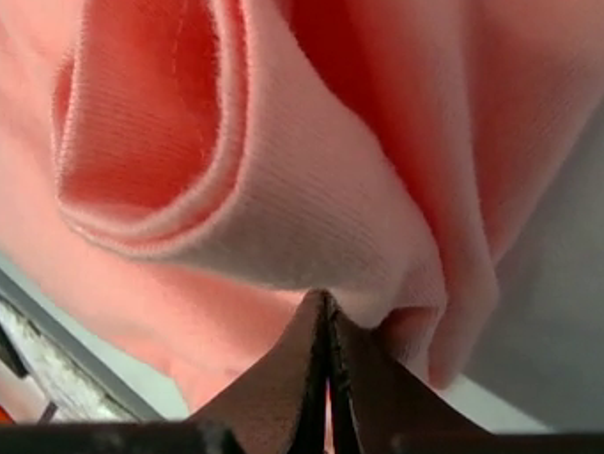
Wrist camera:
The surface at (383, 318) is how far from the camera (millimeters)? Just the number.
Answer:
117
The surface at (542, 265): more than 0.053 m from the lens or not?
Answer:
Yes
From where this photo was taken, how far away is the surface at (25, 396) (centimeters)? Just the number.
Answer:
53.2
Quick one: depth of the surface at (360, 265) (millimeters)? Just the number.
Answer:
98
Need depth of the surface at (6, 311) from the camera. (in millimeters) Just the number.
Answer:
378
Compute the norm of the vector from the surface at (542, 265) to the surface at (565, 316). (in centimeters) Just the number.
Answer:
1.0
